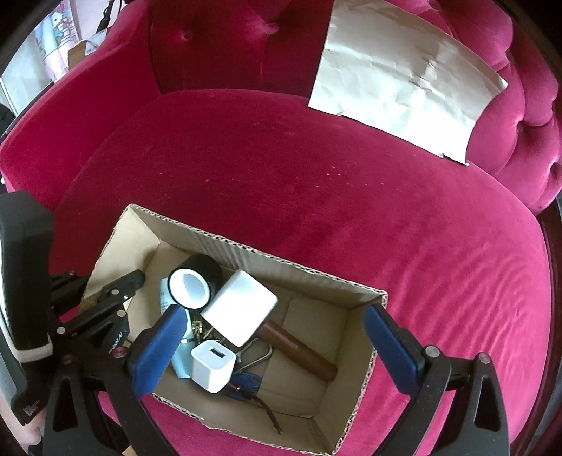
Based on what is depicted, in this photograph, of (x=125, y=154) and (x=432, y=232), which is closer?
(x=432, y=232)

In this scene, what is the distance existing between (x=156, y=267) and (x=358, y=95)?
371 mm

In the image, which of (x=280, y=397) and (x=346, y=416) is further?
(x=280, y=397)

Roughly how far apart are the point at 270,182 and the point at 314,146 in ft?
0.273

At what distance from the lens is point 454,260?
0.644ft

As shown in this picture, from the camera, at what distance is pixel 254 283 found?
0.164 meters

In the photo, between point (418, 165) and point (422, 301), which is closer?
point (422, 301)

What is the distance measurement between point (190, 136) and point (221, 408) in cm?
32.8

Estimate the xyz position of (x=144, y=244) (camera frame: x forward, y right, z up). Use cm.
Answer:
(17.6, -12.5, -0.2)

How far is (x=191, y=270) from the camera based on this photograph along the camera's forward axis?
14.6 centimetres

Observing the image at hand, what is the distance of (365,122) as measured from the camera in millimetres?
279

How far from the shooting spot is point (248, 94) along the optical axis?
1.034 feet

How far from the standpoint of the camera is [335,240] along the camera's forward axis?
8.16 inches

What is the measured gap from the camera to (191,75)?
0.327 meters

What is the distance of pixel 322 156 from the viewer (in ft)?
0.817

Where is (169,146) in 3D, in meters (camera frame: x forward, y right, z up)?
(0.262, -0.155, 0.138)

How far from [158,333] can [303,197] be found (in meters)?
0.190
